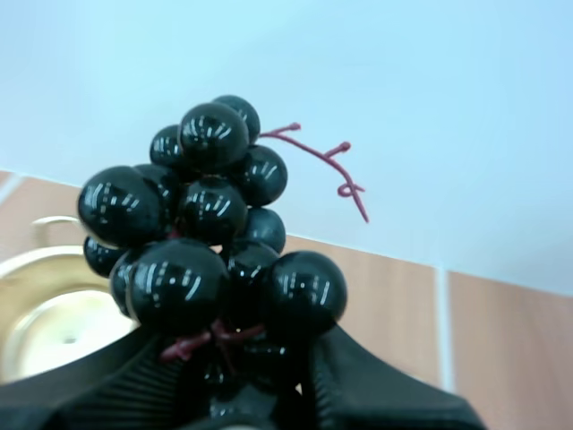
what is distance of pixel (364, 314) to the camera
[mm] 410 mm
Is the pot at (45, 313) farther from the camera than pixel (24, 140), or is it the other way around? Pixel (24, 140)
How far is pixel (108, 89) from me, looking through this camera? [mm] 357 mm
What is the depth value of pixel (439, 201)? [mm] 358 mm
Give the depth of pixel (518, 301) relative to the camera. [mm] 427 mm
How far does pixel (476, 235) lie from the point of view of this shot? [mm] 383 mm
